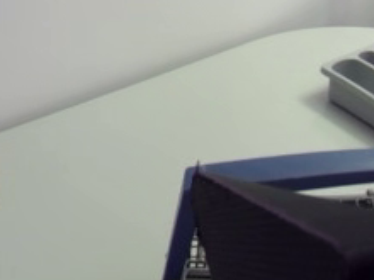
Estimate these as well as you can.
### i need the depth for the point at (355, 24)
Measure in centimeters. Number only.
115.8

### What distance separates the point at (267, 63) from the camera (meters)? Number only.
0.723

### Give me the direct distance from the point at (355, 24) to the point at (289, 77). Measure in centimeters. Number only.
66.2

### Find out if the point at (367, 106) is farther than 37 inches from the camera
no

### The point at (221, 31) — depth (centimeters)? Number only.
76.5

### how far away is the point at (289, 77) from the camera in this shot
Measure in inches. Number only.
26.8

